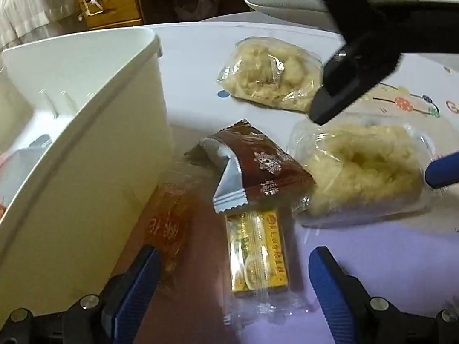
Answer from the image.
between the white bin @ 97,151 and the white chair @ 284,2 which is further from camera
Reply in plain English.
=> Comparing how far the white bin @ 97,151 and the white chair @ 284,2 are from the camera, the farther is the white chair.
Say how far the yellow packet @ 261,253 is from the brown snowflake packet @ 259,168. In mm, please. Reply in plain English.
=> The straight-line distance between the yellow packet @ 261,253 and the brown snowflake packet @ 259,168 is 41 mm.
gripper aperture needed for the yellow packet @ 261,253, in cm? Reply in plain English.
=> To grasp the yellow packet @ 261,253, the gripper must open about 2.6 cm.
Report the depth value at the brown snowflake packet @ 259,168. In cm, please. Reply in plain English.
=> Looking through the camera, the brown snowflake packet @ 259,168 is about 12.8 cm away.
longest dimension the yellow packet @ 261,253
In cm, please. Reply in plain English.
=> The estimated length of the yellow packet @ 261,253 is 4.0 cm.
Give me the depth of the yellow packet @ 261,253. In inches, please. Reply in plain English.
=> Looking through the camera, the yellow packet @ 261,253 is about 4.7 in away.
